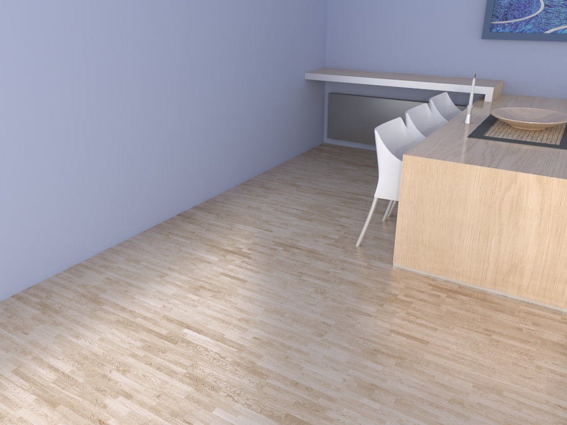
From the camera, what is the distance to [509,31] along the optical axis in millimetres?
4272

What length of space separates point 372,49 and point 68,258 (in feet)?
11.8

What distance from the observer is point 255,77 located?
4.31 m

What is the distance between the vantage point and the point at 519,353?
2.29m

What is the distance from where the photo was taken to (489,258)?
2709 mm

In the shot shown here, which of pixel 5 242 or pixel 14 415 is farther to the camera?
pixel 5 242

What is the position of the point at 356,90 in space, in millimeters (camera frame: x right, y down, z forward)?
(788, -1311, 5275)

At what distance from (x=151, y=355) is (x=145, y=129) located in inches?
65.5

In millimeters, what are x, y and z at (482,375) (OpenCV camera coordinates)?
(873, 717, 2160)

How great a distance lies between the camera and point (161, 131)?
11.5 ft

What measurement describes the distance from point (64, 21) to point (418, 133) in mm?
2324

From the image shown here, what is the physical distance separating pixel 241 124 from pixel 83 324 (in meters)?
2.30

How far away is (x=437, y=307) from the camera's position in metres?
2.63

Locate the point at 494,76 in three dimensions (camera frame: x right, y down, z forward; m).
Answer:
(1.94, -1.25, 4.51)

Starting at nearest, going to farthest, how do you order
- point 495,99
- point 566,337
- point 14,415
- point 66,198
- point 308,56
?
point 14,415
point 566,337
point 66,198
point 495,99
point 308,56

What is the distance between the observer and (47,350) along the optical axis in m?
2.34

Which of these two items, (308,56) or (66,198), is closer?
(66,198)

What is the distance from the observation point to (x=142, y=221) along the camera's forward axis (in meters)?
3.51

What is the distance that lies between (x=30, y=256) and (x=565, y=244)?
2892mm

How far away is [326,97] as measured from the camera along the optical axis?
216 inches

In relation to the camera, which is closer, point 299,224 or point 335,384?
point 335,384

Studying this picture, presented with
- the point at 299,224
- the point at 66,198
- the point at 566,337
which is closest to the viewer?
the point at 566,337

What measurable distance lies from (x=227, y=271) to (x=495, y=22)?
10.7 ft
